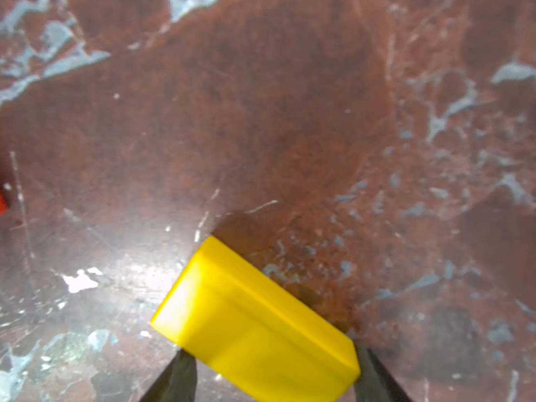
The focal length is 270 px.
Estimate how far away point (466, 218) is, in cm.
8.2
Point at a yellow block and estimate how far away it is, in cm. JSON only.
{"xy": [228, 315], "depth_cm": 8.0}
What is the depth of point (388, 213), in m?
0.083
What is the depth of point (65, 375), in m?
0.110
